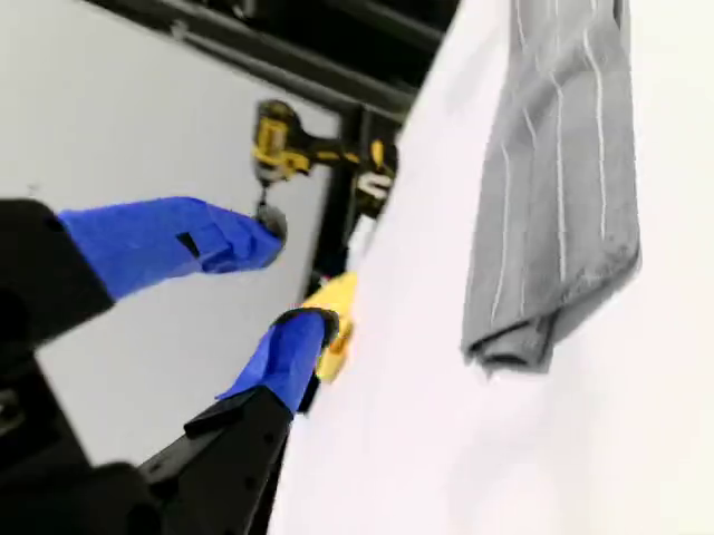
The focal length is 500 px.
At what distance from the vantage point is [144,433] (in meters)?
0.53

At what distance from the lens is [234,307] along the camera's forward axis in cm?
55.7

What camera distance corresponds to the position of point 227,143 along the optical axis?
594 millimetres

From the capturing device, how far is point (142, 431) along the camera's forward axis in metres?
0.53

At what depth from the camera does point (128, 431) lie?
0.52m

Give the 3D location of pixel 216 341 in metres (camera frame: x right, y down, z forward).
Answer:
(-0.157, 0.082, 0.552)

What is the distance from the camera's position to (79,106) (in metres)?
0.53

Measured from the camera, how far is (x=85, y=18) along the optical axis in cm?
52.7

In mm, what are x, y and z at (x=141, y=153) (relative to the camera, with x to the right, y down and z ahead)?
(-241, -125, 558)

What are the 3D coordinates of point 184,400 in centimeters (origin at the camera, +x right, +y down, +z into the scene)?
(-18.9, 14.4, 54.3)

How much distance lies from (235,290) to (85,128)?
23.0cm

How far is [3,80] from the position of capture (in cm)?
49.5

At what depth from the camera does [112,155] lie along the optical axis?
0.55 metres

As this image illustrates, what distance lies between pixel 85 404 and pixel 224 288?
17.4 centimetres
